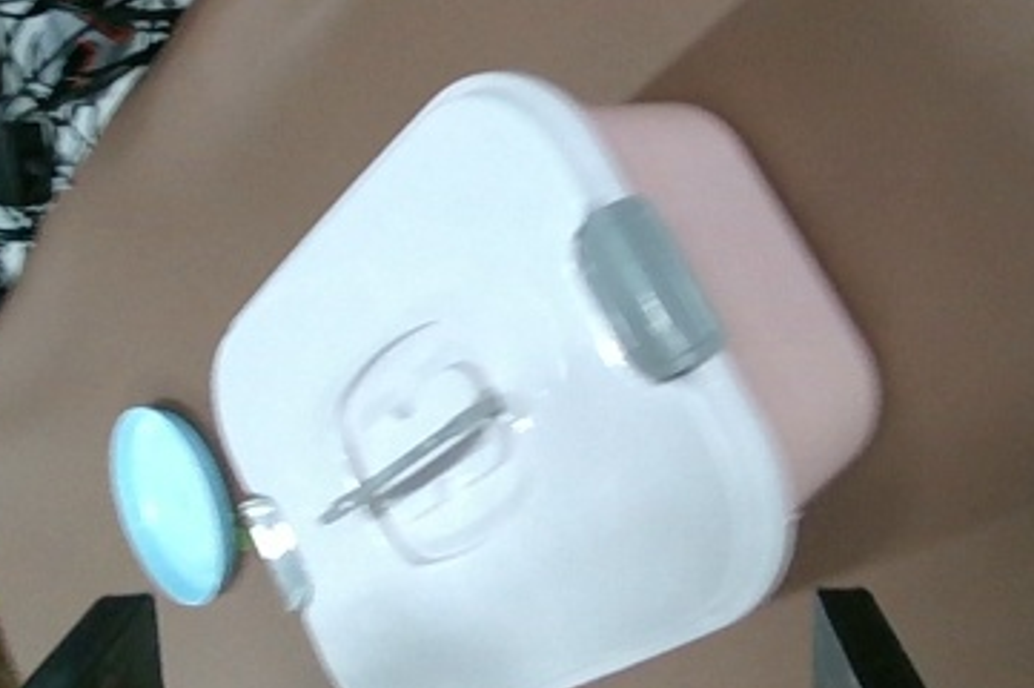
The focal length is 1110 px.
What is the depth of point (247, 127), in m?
0.821
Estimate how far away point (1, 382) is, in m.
1.251
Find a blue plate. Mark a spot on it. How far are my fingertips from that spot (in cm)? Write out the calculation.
Where the fingertips would meet: at (486, 612), depth ≈ 16.4 cm
Blue plate: at (173, 503), depth ≈ 100.0 cm
Ahead = object depth − fingertip depth = 100.0 − 16.4 = 83.6 cm
Right of the fingertips ≈ -33.9 cm
Down from the fingertips ≈ 20.7 cm
Distance = √(ahead² + right² + down²) = √(83.6² + (-33.9)² + 20.7²) = 92.6 cm
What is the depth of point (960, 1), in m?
0.460
